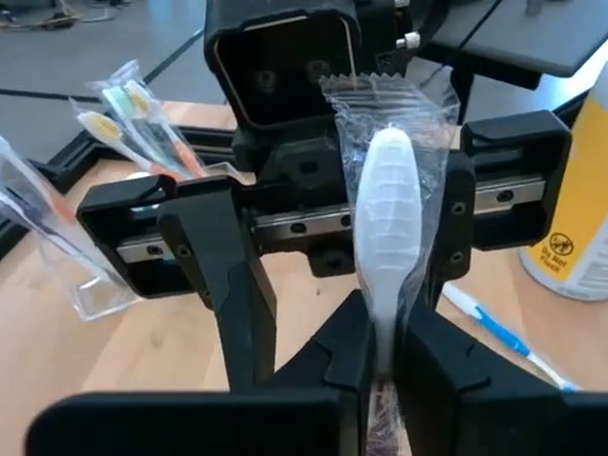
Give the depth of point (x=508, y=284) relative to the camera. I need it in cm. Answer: Around 40.8 centimetres
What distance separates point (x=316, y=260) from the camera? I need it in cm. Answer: Around 17.7 centimetres
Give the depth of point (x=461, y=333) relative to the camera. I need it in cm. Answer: Around 7.6 centimetres
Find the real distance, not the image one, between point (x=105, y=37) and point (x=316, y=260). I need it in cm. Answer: Around 408.8 centimetres
